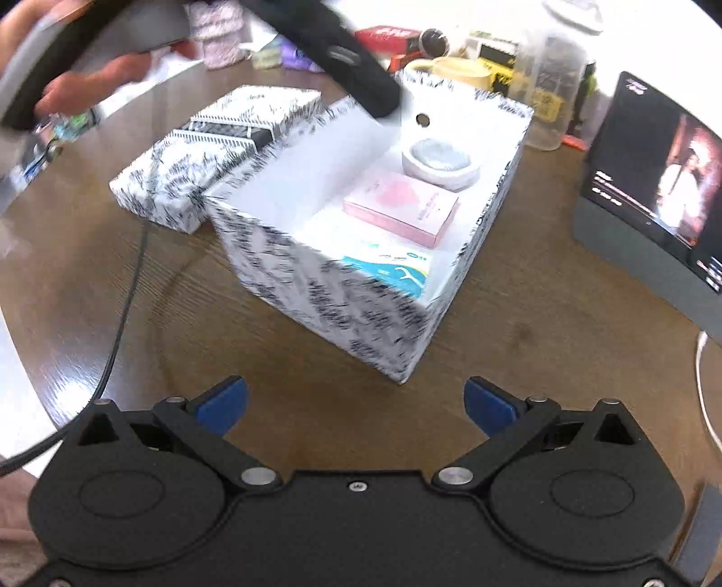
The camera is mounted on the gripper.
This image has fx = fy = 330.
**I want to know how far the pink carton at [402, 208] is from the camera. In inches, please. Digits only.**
11.7

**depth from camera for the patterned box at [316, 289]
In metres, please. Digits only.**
0.190

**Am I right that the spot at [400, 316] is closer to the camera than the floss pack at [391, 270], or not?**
yes

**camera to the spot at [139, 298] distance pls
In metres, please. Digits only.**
0.272

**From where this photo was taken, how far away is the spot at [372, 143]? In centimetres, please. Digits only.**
32.6

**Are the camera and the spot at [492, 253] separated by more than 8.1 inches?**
yes

